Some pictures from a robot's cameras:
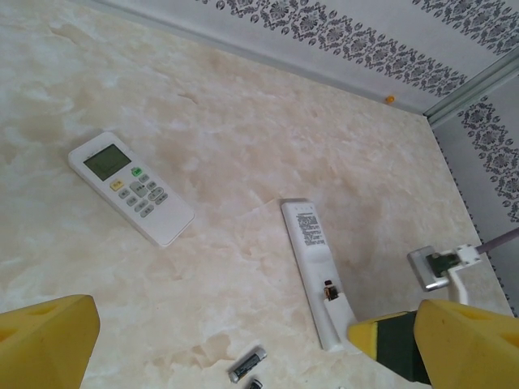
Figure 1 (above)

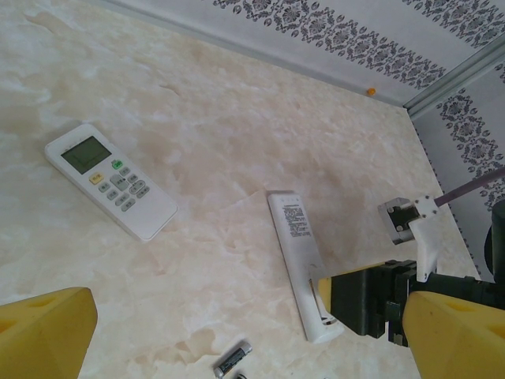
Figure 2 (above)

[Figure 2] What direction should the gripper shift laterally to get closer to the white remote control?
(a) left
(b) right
a
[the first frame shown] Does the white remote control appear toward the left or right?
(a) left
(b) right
a
